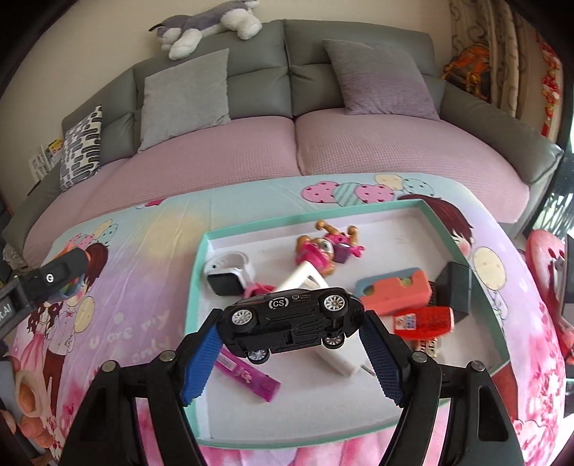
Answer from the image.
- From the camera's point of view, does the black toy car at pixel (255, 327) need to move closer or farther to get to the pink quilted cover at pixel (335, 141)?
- Farther
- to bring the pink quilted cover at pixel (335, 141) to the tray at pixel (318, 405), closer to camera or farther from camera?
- Closer
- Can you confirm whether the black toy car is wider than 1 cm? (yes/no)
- Yes
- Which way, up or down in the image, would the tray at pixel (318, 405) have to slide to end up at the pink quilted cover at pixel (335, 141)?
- Up
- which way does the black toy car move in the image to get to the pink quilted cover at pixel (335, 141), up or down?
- Up
